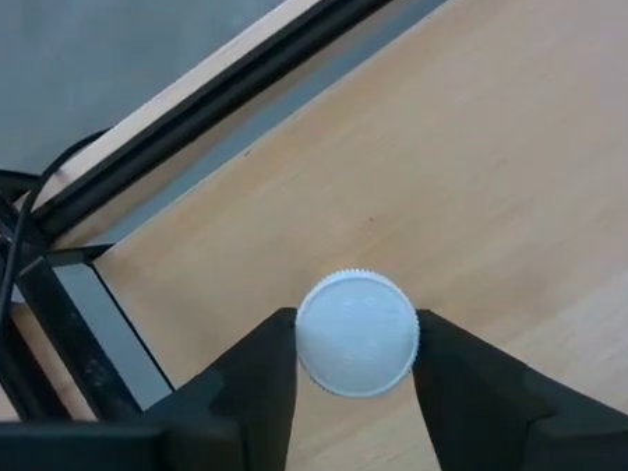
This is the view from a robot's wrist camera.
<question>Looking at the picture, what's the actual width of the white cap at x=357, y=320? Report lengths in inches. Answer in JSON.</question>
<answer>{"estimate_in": 1.0}</answer>
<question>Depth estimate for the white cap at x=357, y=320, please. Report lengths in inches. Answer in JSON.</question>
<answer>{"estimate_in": 3.8}</answer>
